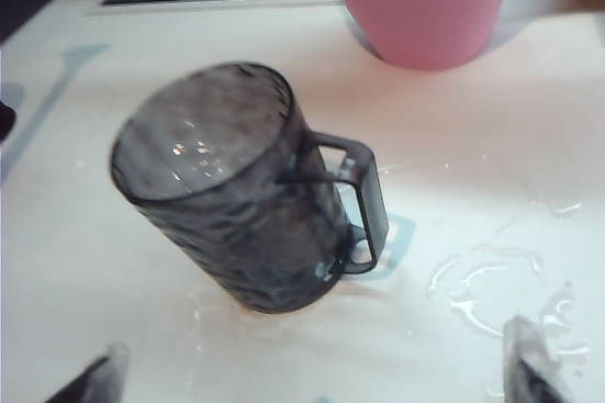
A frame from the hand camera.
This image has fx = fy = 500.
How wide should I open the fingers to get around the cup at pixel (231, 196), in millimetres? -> 74mm
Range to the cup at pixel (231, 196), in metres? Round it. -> 0.18m
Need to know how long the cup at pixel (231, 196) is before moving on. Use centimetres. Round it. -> 13cm
